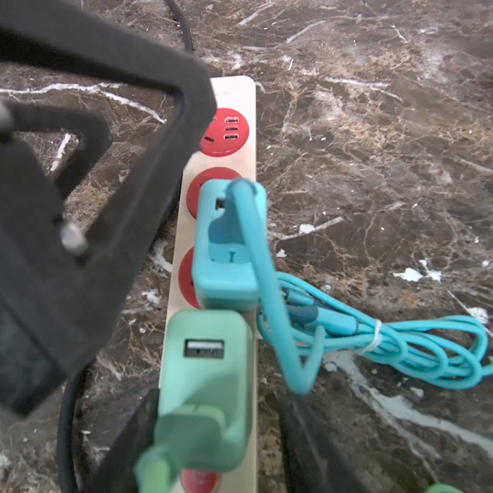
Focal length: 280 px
Would the beige power strip @ <233, 89> need a longer hook than the green adapter @ <206, 389> to pull it in to the camera?
a. no b. yes
Answer: b
In OpenGL-style texture coordinates with v = 0 at the bottom of the image, which has the greater v, the green adapter @ <206, 389> or the teal adapter @ <222, 272>?
a. the green adapter b. the teal adapter
Answer: b
If the lens is focused on the beige power strip @ <233, 89>, should I tell the photographer to turn the focus farther or nearer to sharpen the green adapter @ <206, 389>?
a. farther b. nearer
Answer: b
